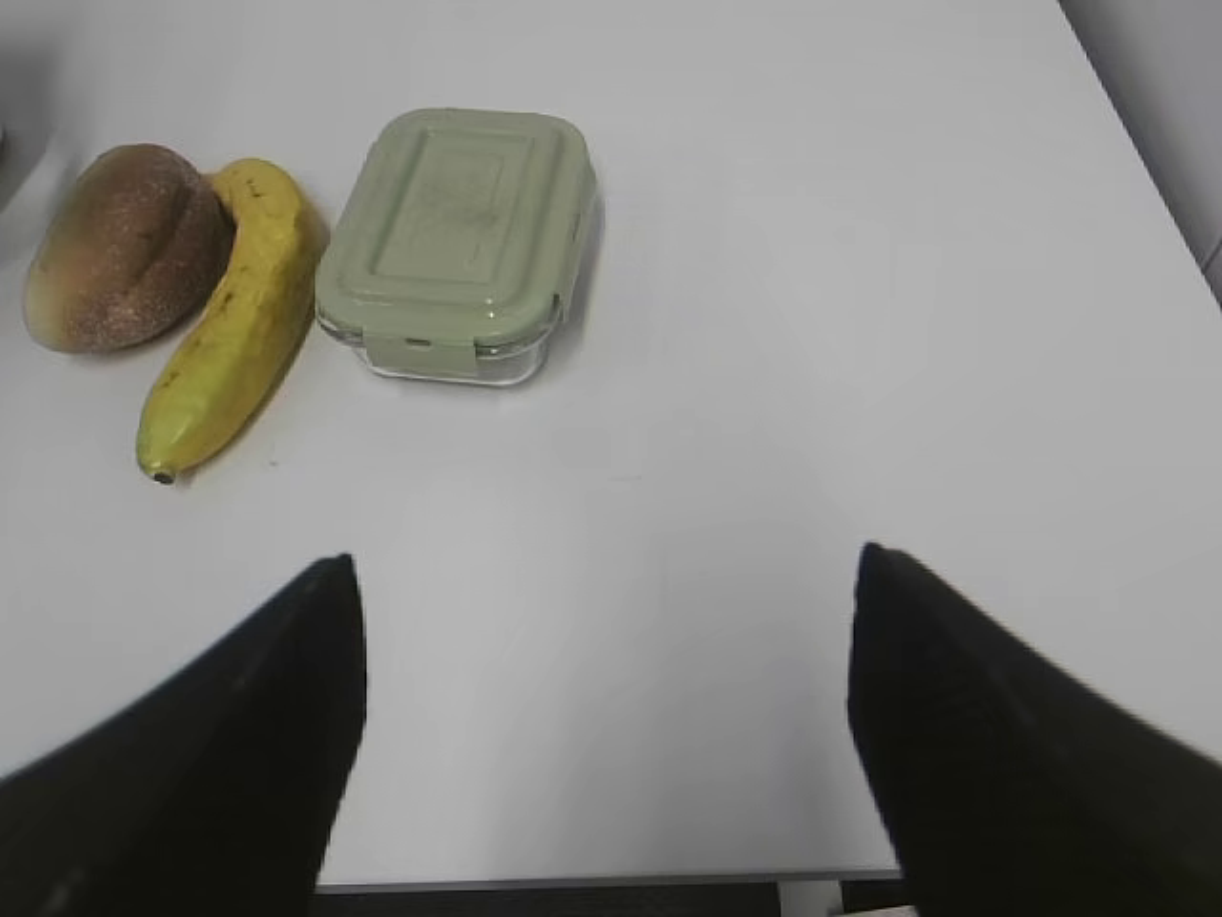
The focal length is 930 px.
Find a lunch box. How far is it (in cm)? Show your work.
Pixel: (461, 237)
Opposite edges: (347, 206), (577, 281)
Size in the image = sqrt((577 - 347)^2 + (281 - 206)^2) = 242 px
Actual size ≈ 10.9 cm
Depth = focal length * actual size / size in the image = 930 * 10.9 / 242 = 41.9 cm
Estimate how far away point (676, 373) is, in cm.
43.2
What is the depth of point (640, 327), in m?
0.45
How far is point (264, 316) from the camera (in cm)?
41.5
